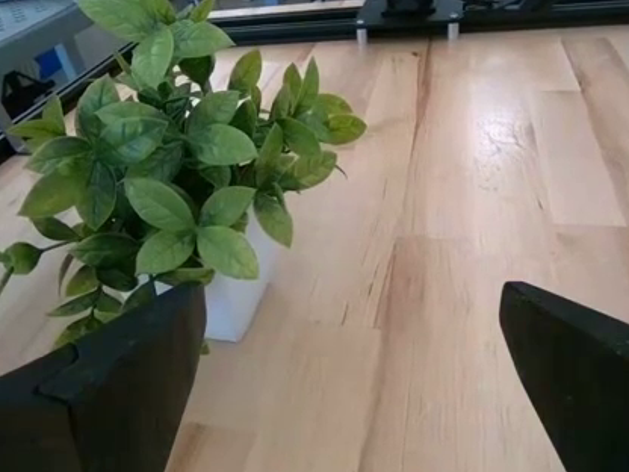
Work out how the tool tip must move in its own frame to touch the plant @ (165, 186). Give it in meters.

left by 0.06, up by 0.01, forward by 0.07

